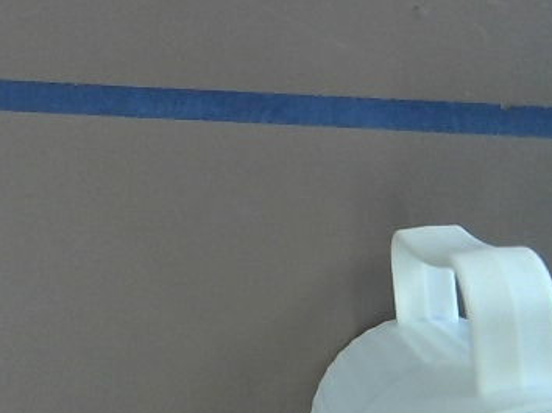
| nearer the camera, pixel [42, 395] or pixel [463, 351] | pixel [463, 351] |
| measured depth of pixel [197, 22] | 9.0 inches |
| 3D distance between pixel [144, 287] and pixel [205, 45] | 3.2 inches |
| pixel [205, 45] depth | 9.1 inches |
